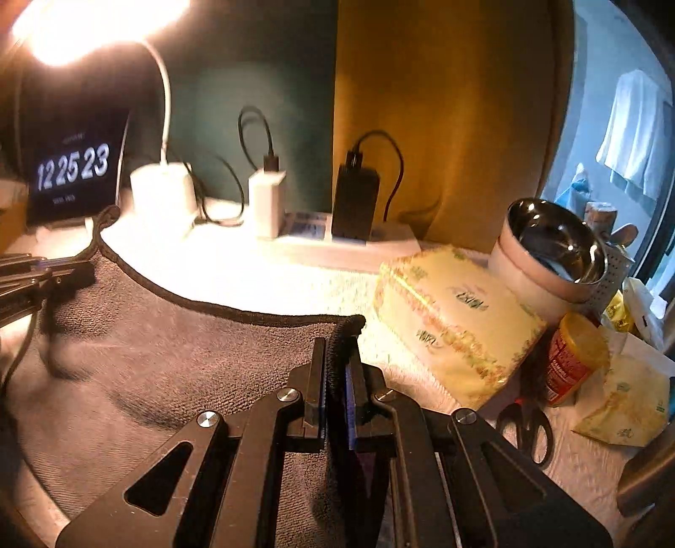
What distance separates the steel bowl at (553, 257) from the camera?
approximately 17.7 cm
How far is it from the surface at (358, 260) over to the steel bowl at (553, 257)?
approximately 19.5 cm
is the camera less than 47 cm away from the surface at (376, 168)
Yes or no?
yes
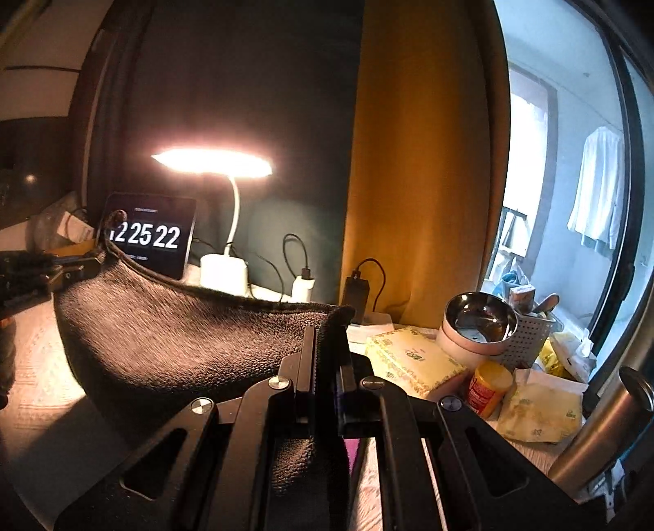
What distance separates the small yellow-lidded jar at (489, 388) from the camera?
approximately 23.1 cm
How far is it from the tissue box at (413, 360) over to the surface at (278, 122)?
approximately 42.1 cm
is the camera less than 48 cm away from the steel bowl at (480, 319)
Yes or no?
yes
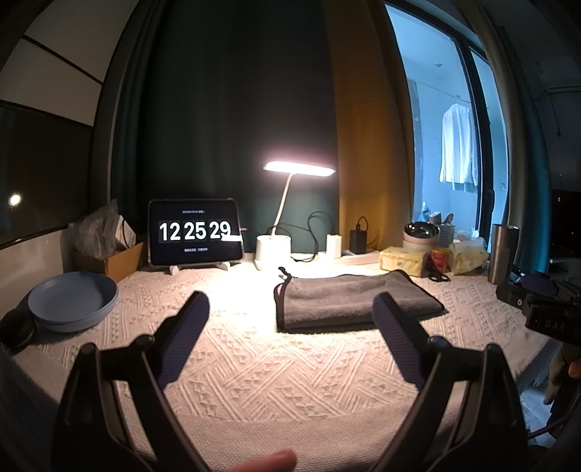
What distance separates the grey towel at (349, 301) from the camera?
approximately 37.0 cm
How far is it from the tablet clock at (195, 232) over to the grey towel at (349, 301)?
approximately 40.5 cm
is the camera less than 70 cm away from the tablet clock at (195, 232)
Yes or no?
yes
